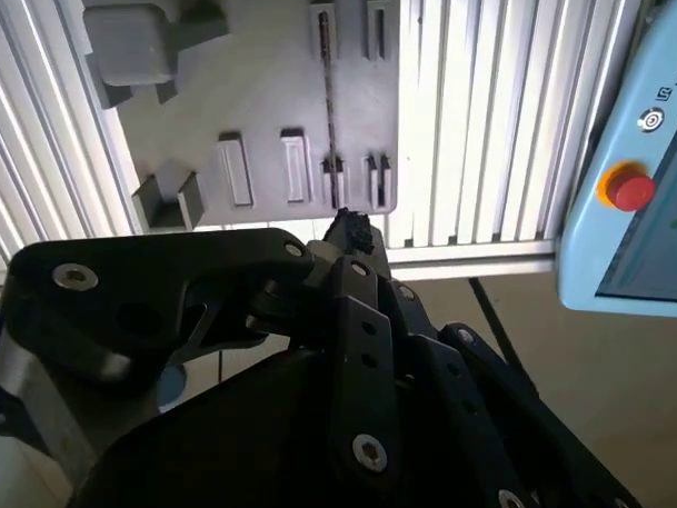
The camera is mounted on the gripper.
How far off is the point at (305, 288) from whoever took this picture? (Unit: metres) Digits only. 0.109
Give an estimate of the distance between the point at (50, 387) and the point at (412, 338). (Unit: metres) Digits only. 0.069
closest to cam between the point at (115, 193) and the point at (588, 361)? point at (115, 193)
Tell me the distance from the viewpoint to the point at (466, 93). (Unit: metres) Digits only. 0.329
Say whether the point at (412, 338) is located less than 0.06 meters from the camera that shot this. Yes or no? no
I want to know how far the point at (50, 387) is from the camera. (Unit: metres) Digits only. 0.064
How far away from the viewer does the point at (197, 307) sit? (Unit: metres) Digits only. 0.094
